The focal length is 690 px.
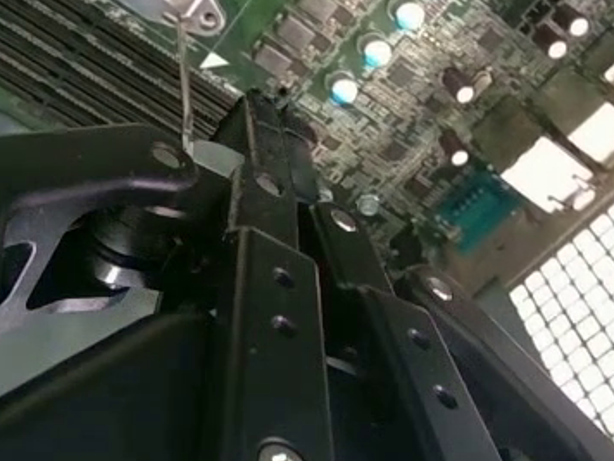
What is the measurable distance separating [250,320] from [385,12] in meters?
0.145

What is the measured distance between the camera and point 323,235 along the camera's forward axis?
0.392 ft

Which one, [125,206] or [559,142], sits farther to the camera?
[559,142]

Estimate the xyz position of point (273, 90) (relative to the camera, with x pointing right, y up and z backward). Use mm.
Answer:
(-11, 44, -212)

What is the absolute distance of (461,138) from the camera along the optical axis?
0.228 metres

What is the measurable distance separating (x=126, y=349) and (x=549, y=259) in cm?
16.5

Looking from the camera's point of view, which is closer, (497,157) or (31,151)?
(31,151)

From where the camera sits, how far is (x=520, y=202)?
0.757ft

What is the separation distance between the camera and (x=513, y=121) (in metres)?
0.215

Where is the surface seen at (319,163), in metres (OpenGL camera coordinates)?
(0.004, 0.022, -0.229)

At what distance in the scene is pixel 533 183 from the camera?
0.207 metres

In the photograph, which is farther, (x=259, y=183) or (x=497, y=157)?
(x=497, y=157)

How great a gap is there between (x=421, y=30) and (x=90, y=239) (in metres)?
0.136

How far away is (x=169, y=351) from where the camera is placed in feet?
0.261

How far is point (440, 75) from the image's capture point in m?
0.215

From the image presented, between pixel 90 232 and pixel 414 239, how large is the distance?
6.06 inches

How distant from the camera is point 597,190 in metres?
0.209

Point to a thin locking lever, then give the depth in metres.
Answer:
[187, 73], 0.202 metres
